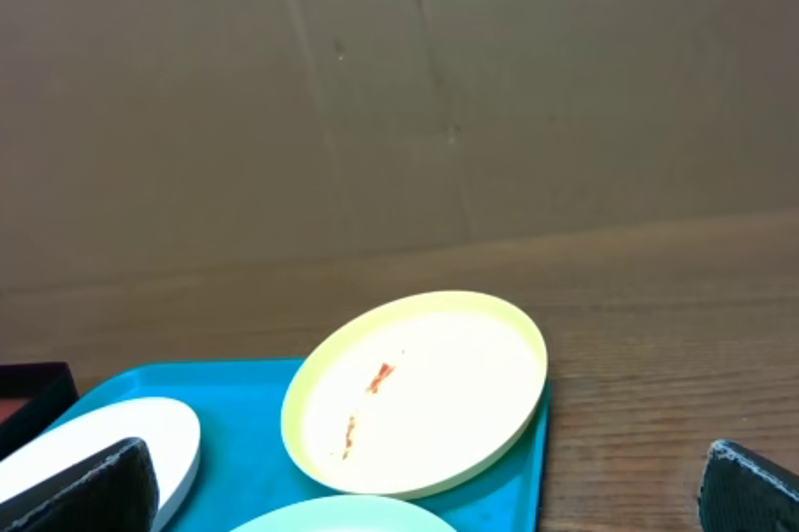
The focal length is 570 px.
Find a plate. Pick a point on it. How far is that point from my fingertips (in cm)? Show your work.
Where the fingertips would meet: at (423, 470), depth: about 9.5 cm
Plate: at (413, 395), depth: about 39.8 cm
Ahead = object depth - fingertip depth = 39.8 - 9.5 = 30.3 cm
Right of the fingertips: about -0.8 cm
Down from the fingertips: about 5.9 cm
Total distance = sqrt(ahead^2 + right^2 + down^2) = sqrt(30.3^2 + (-0.8)^2 + 5.9^2) = 30.9 cm
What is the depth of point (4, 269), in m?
0.906
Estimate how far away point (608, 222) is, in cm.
60.3
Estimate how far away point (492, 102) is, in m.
0.578
